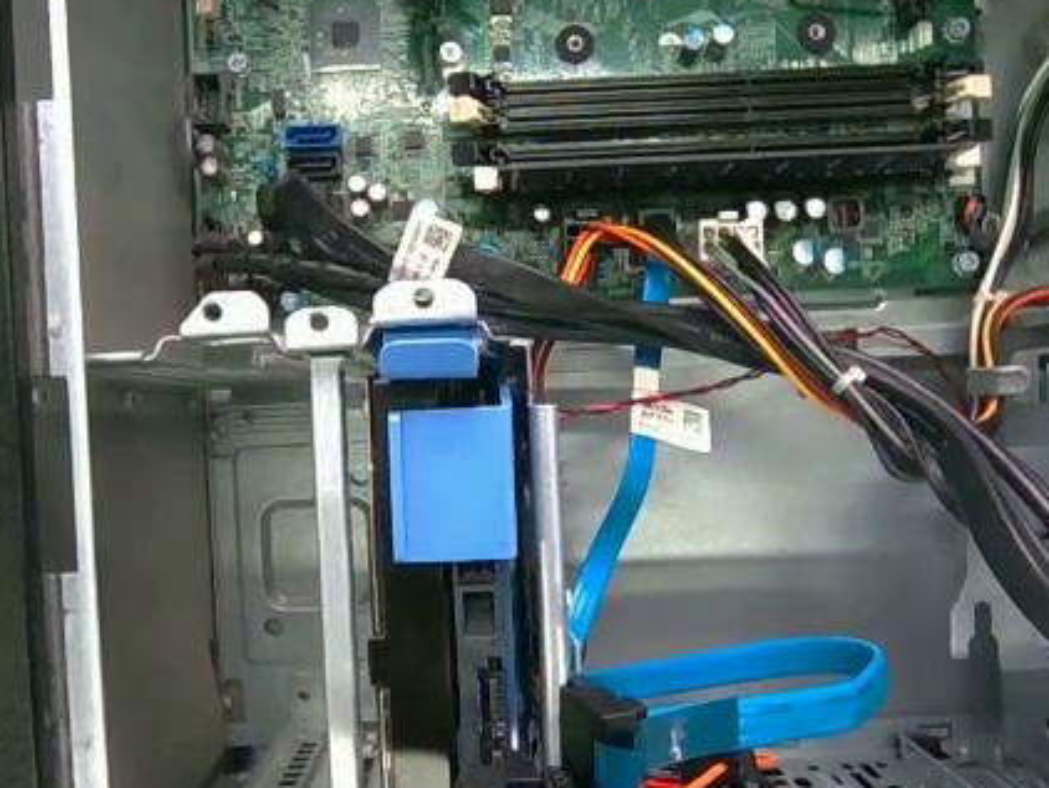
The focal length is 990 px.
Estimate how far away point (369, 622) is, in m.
0.174
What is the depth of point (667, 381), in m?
0.306
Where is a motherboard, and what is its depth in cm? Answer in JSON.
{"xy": [533, 28], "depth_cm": 30.7}
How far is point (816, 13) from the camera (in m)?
0.304
